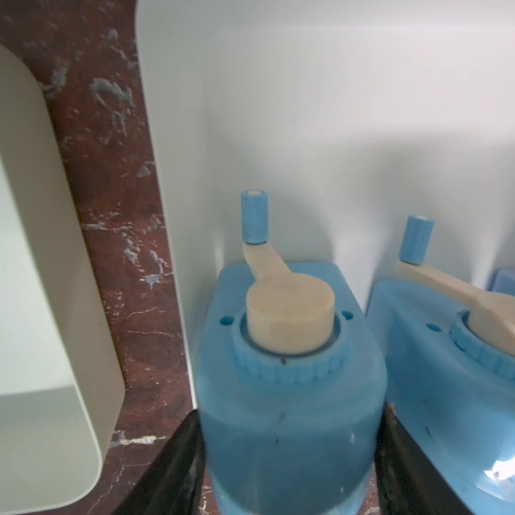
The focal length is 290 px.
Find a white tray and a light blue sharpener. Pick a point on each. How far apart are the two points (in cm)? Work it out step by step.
White tray: pixel (2, 385), depth ~ 15.1 cm
Light blue sharpener: pixel (291, 412), depth ~ 6.8 cm
Offset in the image plane ~ 15.4 cm
Depth offset = 15.1 - 6.8 = 8.3 cm
Straight-line distance = sqrt(offset in the image plane**2 + depth offset**2) = sqrt(15.4**2 + 8.3**2) = 17.5 cm
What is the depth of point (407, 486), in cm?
6.8
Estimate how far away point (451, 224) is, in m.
0.148
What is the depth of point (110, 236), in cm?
13.7
